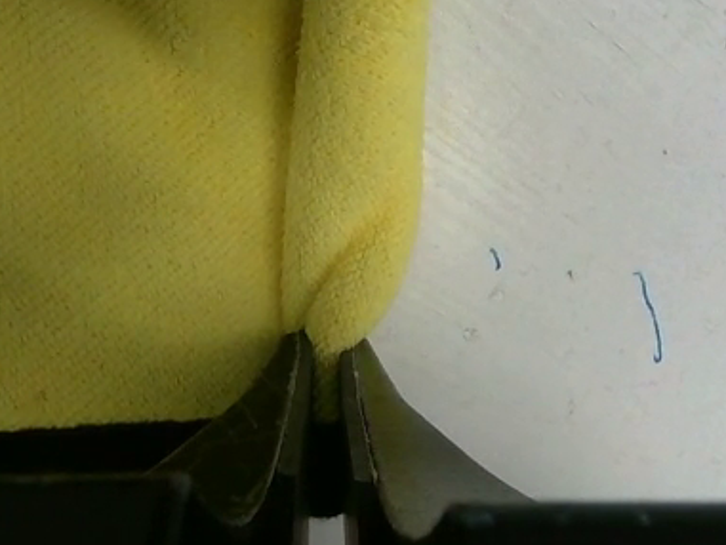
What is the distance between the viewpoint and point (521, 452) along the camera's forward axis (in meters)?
0.179

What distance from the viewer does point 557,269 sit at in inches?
6.86

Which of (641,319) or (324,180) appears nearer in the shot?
(324,180)

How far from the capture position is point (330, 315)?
0.141m

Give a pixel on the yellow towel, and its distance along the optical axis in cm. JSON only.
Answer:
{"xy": [92, 176], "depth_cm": 12.8}

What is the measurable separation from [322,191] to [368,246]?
0.014 m

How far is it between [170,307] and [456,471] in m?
0.072

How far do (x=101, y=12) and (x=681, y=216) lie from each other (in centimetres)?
13.7

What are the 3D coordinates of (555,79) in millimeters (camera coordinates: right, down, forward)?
(43, -43, 167)

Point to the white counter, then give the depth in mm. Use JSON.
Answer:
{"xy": [700, 84], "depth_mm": 178}

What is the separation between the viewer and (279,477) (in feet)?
0.265

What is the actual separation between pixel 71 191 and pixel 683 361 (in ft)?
0.485

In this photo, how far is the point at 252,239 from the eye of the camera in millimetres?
140

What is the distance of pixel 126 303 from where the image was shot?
13.4cm

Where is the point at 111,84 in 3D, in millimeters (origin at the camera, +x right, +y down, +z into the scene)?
(-43, -32, 127)

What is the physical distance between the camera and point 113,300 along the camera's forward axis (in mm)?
133

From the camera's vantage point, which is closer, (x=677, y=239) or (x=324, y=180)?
(x=324, y=180)

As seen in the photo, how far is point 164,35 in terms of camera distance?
0.424 feet

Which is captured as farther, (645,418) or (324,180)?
(645,418)
